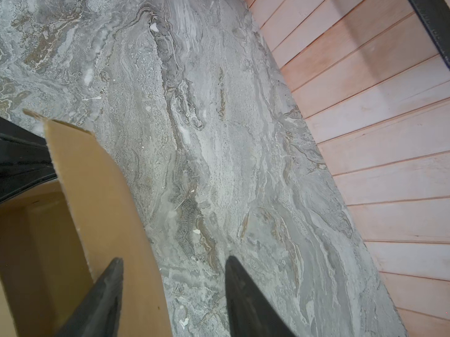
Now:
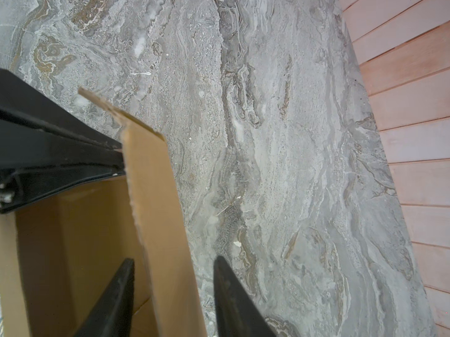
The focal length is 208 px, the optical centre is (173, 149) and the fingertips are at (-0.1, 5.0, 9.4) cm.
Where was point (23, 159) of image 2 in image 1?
out of view
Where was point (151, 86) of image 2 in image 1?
[102, 107]
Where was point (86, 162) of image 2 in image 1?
[38, 160]
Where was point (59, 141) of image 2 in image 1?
[15, 146]
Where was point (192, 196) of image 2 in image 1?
[150, 197]
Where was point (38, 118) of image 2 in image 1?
out of view
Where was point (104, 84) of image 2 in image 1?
[58, 111]
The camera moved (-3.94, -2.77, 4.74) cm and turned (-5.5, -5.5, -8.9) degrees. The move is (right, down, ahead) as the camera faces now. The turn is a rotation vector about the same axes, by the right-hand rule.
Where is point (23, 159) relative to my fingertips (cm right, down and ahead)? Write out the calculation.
Same point in image 1: out of view, so can't triangulate
Depth: about 8.4 cm
Right of the camera = (x - centre x) * depth / focal length = (23 - 173) * 8.4 / 208 = -6.1 cm
Down from the camera = (y - centre y) * depth / focal length = (159 - 149) * 8.4 / 208 = 0.4 cm
From the fingertips = (right, down, depth) - fingertips = (-6.1, 0.4, 8.4) - (-0.1, 5.0, 9.4) = (-6.0, -4.6, -1.0) cm
Between the fingers? no
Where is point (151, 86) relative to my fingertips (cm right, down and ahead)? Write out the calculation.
Same point in image 1: (102, 107)
Lens distortion: small
Corrected for the turn = (102, 107) rotated by (5.5, 5.5, 8.9) degrees = (131, 78)
Disparity in x = 131 - 151 = -20 px
Pixels from centre = 131 - 173 = -42 px
Depth = (focal length * move right - pixels from centre * move ahead) / disparity = (208 * (-3.94) - (-42) * 4.74) / (-20) = (-819.52 - (-199.08)) / (-20) = -620.44 / (-20) = 31.0 cm
Right of the camera: about -3.3 cm
Down from the camera: about -8.9 cm
From the fingertips = (right, down, depth) - fingertips = (-3.3, -8.9, 31.0) - (-0.1, 5.0, 9.4) = (-3.2, -13.9, 21.6) cm
Between the fingers? no
